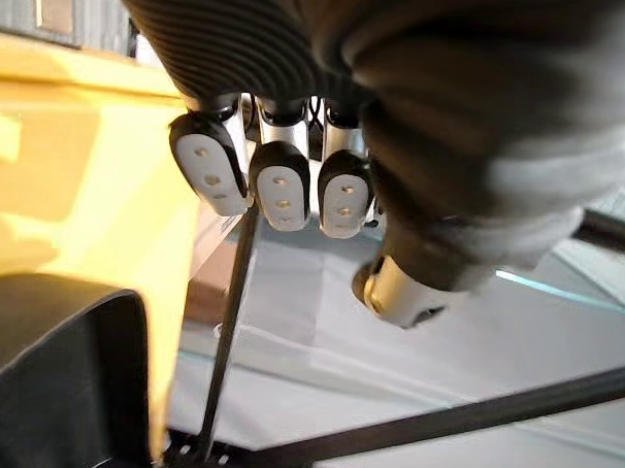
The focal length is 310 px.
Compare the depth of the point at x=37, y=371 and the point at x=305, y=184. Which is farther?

the point at x=37, y=371

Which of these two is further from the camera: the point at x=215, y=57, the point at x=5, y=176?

the point at x=5, y=176

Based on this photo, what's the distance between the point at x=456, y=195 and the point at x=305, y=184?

0.056 m

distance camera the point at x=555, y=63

0.043 m

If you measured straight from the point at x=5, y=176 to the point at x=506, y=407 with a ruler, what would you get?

0.495 m

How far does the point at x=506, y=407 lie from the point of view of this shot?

0.374 m

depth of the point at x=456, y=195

0.057 m

